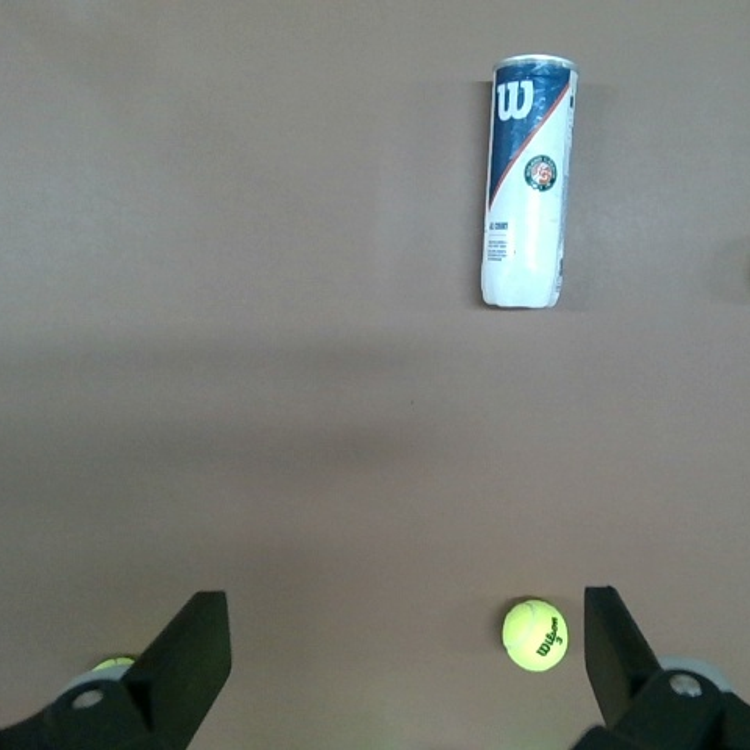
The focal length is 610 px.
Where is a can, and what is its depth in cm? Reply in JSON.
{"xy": [527, 196], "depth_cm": 51.6}
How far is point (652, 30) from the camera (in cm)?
56.0
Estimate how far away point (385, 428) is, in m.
0.631
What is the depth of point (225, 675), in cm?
15.3
